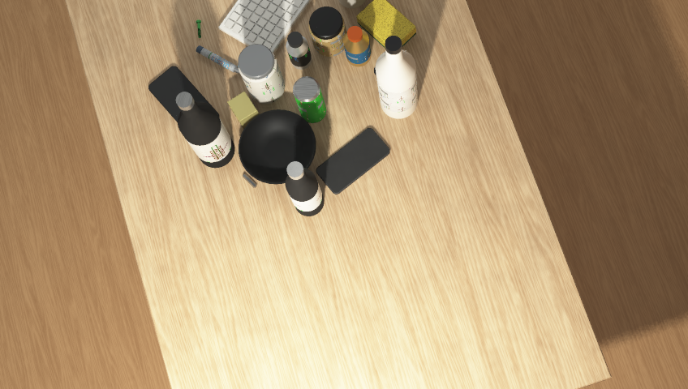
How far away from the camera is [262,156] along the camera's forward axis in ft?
7.415

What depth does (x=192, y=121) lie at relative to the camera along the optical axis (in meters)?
2.049

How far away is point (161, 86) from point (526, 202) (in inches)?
30.76

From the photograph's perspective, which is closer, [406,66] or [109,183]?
[406,66]

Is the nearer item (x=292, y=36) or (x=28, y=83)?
(x=292, y=36)

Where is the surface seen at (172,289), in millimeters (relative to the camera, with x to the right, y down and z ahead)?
(-338, 188, 2208)

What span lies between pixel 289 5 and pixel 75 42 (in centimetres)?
92.9

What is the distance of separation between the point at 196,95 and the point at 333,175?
335 millimetres

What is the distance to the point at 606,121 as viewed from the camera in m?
2.849

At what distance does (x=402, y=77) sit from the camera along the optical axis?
81.39 inches

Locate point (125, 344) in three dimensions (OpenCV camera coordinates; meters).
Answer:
(-0.546, 0.376, 2.799)

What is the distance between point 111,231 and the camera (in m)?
2.879

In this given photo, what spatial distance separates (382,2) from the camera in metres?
2.294

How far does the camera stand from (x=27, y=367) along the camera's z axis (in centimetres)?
280.4

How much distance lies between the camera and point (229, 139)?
2211 mm

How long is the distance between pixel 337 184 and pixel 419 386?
0.429 m

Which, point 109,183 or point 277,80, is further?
point 109,183
